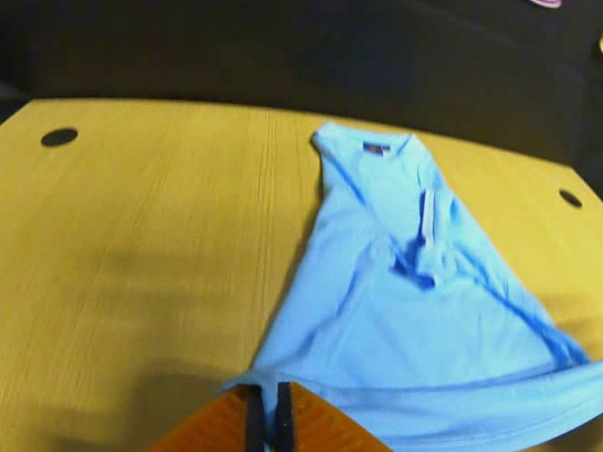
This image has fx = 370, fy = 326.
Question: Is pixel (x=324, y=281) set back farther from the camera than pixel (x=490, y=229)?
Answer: no

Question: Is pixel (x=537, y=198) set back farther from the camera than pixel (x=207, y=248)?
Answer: yes

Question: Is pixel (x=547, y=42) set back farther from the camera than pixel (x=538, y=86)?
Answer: no

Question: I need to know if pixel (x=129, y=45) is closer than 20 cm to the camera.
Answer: no

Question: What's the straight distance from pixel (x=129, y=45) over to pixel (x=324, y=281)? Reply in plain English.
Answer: The estimated distance from pixel (x=324, y=281) to pixel (x=129, y=45) is 41.1 cm.

